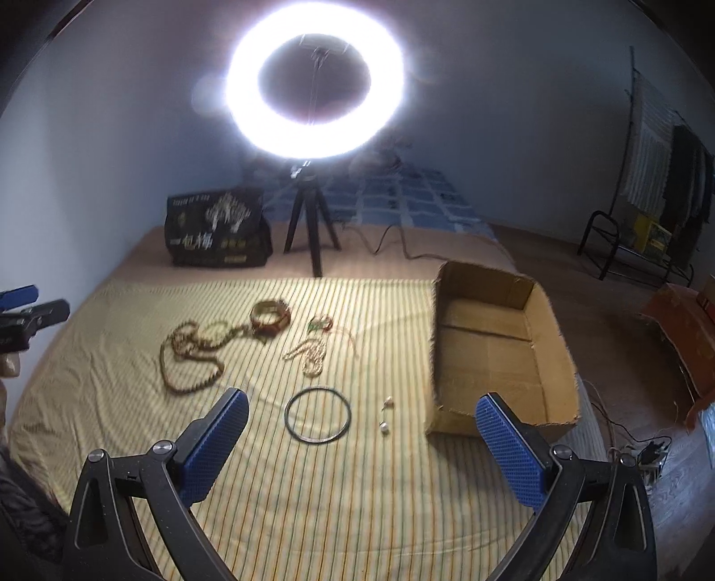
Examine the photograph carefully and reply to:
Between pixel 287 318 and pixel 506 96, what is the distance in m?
1.823

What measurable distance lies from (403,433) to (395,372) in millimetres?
80

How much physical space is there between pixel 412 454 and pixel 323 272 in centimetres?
35.0

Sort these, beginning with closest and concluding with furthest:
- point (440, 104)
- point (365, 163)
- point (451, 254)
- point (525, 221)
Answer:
point (451, 254), point (365, 163), point (440, 104), point (525, 221)

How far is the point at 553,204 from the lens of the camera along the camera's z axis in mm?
1511

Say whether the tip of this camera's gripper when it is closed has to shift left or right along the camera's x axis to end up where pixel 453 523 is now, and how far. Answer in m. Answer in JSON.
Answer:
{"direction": "right", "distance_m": 0.085}

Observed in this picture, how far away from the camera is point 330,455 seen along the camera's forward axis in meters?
0.243

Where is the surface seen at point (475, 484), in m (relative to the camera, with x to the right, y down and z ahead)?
(0.114, 0.172, 0.215)

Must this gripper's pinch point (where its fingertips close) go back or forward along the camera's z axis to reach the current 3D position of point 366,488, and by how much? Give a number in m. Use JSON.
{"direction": "forward", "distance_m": 0.089}

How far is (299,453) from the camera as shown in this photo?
242 mm

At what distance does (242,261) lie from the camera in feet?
1.625

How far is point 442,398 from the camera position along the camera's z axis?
0.955 ft

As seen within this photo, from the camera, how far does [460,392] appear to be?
11.70 inches

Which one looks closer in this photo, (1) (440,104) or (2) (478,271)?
(2) (478,271)

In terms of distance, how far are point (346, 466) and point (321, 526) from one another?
66 mm

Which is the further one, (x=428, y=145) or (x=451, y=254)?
(x=428, y=145)

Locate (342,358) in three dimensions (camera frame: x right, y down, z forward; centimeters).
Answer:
(-2.2, 5.9, 33.9)

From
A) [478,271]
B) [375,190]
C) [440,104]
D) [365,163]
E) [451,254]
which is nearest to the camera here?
[478,271]

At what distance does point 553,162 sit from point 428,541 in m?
2.078

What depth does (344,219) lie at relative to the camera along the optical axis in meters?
0.727

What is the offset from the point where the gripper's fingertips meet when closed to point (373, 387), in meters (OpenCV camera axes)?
(0.015, 0.052, 0.179)

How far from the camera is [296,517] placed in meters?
0.190

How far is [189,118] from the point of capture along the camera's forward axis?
647mm

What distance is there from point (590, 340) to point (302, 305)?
1114 mm

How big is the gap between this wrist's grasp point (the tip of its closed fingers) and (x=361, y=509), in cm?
16.0

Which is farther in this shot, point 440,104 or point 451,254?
point 440,104

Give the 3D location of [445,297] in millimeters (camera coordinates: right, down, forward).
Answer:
(136, -20, 426)
